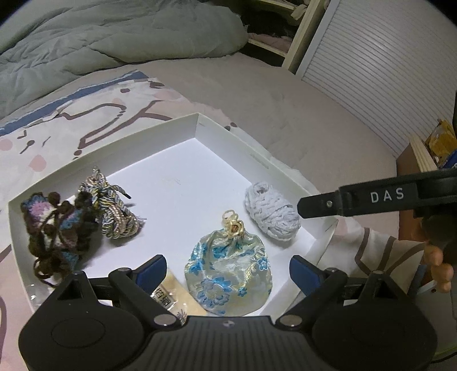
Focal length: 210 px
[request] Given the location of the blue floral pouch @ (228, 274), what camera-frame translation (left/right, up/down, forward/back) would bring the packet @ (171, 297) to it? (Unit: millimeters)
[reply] Right 50 mm / up 15 mm / forward 24 mm
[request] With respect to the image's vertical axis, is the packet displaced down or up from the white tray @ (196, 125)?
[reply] Down
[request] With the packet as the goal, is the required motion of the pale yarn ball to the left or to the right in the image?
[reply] Left
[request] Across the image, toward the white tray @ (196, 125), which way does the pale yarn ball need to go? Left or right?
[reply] Left
